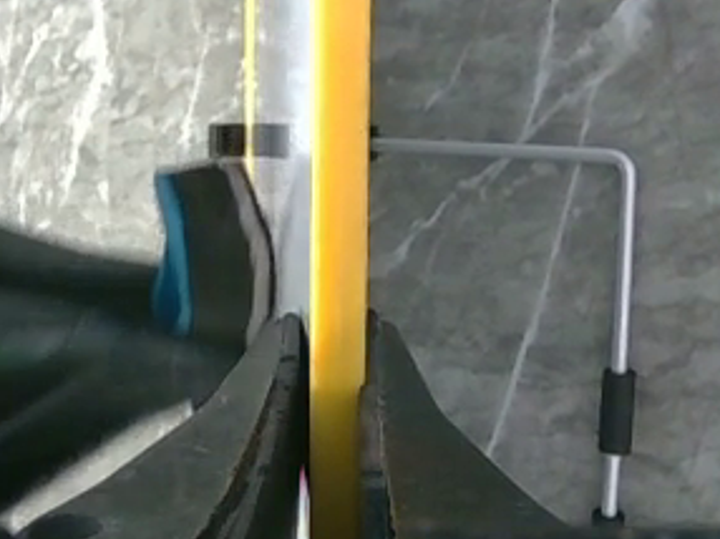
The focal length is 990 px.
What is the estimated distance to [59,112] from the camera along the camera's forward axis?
493 millimetres

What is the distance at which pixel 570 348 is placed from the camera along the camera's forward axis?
0.328 m

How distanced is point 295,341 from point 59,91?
0.398 meters

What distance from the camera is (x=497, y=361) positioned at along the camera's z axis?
13.64 inches

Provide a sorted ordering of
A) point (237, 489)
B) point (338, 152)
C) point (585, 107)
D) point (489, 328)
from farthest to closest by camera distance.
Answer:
point (489, 328) > point (585, 107) > point (338, 152) > point (237, 489)

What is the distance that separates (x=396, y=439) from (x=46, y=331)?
131mm

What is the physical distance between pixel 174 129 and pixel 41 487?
9.40 inches

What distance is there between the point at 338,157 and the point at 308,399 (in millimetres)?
31

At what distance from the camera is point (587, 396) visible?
0.326m

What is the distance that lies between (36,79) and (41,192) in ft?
0.191

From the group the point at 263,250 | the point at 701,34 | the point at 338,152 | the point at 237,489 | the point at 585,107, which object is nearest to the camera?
the point at 237,489

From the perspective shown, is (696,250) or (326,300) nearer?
(326,300)

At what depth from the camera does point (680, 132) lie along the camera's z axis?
296 millimetres

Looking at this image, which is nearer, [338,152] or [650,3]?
[338,152]

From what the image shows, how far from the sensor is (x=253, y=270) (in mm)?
211

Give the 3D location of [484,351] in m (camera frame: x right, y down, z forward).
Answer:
(0.044, 0.028, 0.349)

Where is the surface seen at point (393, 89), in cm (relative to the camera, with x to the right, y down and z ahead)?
(1.2, -6.6, 36.1)

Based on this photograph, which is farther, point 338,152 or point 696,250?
point 696,250

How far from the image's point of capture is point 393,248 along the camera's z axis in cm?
36.9

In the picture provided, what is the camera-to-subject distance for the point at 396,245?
0.368 m

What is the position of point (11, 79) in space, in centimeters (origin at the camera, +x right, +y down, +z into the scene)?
(-18.3, -10.0, 51.6)

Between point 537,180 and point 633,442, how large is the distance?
3.54 inches

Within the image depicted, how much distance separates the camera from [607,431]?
12.65 inches
